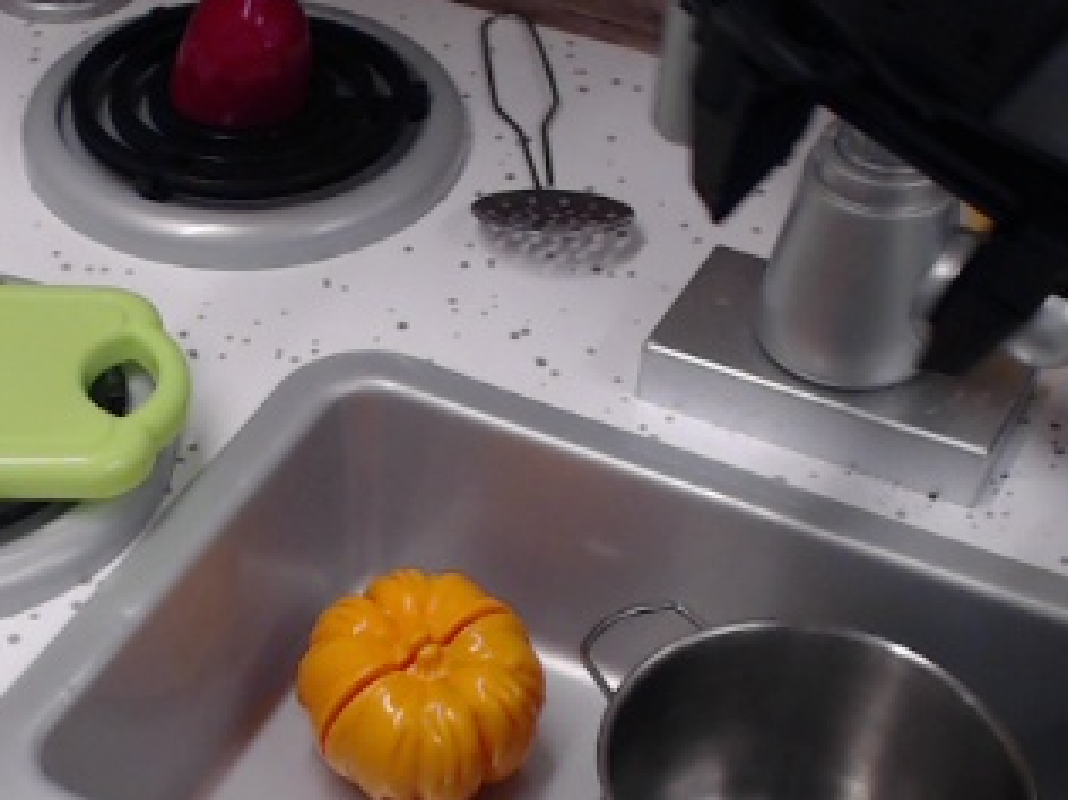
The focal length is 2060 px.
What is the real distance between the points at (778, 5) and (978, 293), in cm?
6.4
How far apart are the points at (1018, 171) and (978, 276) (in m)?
0.019
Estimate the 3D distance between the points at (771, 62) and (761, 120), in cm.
1.9
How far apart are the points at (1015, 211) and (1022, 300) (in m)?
0.016
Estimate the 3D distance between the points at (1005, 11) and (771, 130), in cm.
7.9
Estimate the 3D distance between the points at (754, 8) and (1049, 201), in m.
0.063
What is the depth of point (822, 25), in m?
0.377
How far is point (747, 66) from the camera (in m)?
0.375
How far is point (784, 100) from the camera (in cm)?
39.6
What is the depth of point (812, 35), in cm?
37.6
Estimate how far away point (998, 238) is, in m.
0.361
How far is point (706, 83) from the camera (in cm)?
38.6
